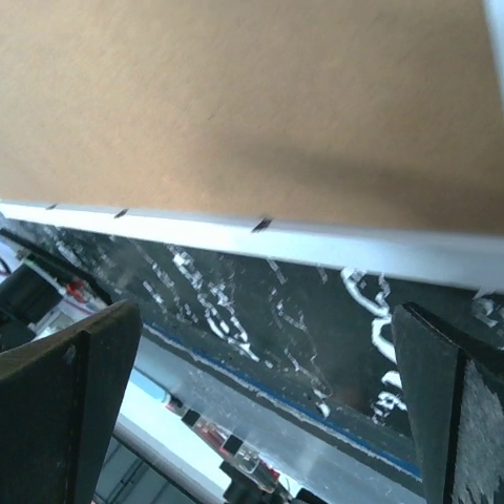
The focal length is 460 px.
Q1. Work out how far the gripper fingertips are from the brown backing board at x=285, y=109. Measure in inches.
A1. 2.5

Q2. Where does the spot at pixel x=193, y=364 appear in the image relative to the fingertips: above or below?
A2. below

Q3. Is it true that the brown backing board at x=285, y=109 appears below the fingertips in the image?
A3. no

